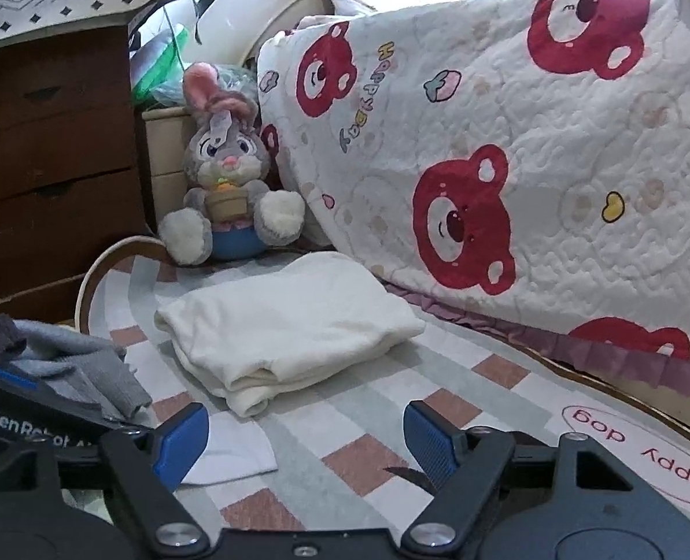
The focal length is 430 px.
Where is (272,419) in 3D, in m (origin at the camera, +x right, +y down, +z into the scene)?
(-0.085, 0.165, 0.489)

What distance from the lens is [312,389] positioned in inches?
21.51

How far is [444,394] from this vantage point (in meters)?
0.536

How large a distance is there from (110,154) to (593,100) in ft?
2.630

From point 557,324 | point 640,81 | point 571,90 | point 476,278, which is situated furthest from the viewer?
point 476,278

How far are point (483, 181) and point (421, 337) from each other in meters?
0.265

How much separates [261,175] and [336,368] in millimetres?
612

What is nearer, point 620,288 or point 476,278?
point 620,288

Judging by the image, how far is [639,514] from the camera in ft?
0.171

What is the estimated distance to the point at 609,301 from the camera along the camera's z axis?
0.514 m

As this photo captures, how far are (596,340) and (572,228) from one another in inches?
6.30

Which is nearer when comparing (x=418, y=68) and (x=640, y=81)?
(x=640, y=81)

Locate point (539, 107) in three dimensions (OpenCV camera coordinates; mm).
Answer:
(285, -251, 545)

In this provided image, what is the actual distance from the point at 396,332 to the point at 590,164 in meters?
0.355

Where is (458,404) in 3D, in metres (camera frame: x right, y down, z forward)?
(0.146, 0.154, 0.517)

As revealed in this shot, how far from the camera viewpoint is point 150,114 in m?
0.924

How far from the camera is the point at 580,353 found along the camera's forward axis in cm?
56.3

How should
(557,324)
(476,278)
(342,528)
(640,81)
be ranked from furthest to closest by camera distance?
(476,278) → (557,324) → (640,81) → (342,528)

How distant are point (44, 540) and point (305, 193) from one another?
3.141 ft

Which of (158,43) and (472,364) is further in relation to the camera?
(158,43)

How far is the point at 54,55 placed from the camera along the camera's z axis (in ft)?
1.851

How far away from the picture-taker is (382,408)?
0.510m

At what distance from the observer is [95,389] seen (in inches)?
16.46
